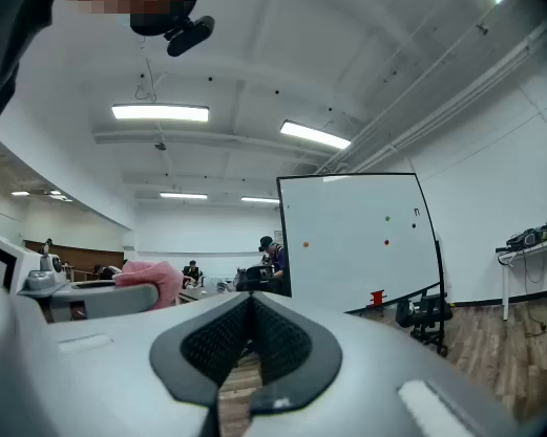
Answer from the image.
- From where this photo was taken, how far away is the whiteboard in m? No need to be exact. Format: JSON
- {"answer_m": 0.9}
